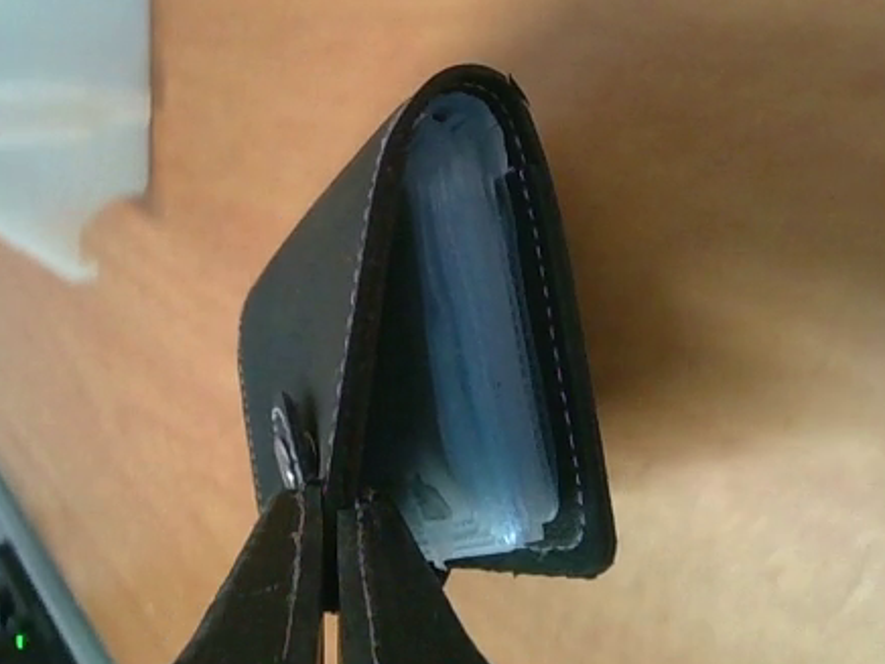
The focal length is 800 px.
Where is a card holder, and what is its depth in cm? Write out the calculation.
Position in the image: (409, 323)
Edge pixels: (371, 138), (445, 566)
Size in the image = sqrt((445 - 371)**2 + (566 - 138)**2) = 434 px
Real size ~ 6.6 cm
Depth = focal length * real size / size in the image = 800 * 6.6 / 434 = 12.2 cm
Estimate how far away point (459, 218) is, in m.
0.117
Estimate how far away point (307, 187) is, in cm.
20.1
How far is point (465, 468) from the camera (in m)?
0.119
